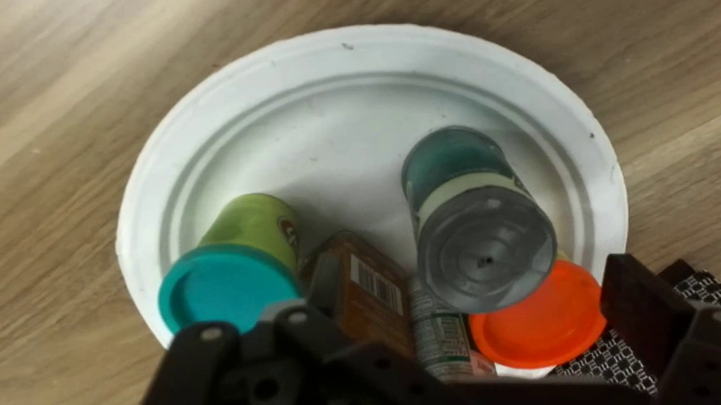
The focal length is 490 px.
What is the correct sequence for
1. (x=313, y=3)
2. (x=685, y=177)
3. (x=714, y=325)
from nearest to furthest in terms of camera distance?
(x=714, y=325) < (x=313, y=3) < (x=685, y=177)

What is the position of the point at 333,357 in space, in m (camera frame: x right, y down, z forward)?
(-0.005, 0.030, 0.094)

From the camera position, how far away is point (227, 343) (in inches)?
4.14

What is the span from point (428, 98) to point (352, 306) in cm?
8.5

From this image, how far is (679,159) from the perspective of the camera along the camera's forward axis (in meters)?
0.21

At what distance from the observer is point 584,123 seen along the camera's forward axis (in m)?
0.18

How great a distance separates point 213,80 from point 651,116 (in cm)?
17.5

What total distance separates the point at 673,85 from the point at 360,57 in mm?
130

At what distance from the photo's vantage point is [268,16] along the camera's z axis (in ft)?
0.59

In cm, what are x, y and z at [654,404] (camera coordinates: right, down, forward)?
(4.8, 3.3, 7.6)

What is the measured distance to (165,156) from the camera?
187 millimetres

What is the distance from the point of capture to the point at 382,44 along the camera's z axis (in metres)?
0.16

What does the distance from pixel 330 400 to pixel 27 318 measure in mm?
227

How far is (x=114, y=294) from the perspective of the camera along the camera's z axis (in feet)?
0.81

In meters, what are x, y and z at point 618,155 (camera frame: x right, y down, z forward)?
(0.113, -0.021, 0.207)

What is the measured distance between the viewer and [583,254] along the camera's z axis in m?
0.21

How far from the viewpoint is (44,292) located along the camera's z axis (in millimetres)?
245

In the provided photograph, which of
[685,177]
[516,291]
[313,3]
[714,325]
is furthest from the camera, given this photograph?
[685,177]

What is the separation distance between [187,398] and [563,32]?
0.17m

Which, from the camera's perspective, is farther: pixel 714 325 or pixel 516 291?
pixel 516 291

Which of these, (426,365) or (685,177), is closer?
(426,365)

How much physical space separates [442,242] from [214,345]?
7.5 cm

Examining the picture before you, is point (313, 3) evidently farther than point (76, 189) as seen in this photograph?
No
